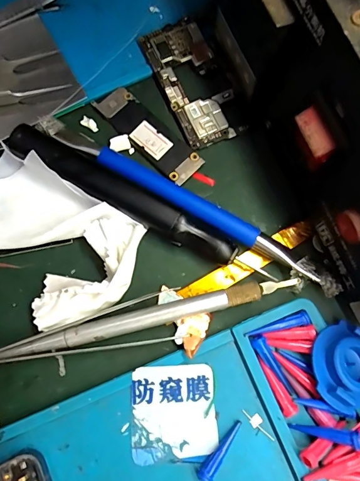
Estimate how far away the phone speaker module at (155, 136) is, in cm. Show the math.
Edges: (104, 96), (192, 176)
True span ≈ 6.2 cm
Span in the image = √((192 − 104)² + (176 − 96)²) = 119 px
Focal length ≈ 360 px
Depth = focal length × true span / span in the image = 360 × 6.2 / 119 = 18.8 cm
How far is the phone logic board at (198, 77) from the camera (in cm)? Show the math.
Edges: (165, 26), (222, 140)
True span ≈ 6.9 cm
Span in the image = √((222 − 165)² + (140 − 26)²) = 127 px
Depth = focal length × true span / span in the image = 360 × 6.9 / 127 = 19.6 cm
